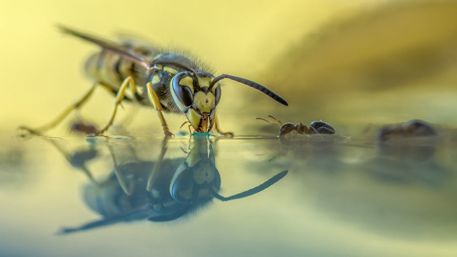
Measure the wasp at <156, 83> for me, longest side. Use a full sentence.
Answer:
The longest side of the wasp at <156, 83> is approximately 15 mm.
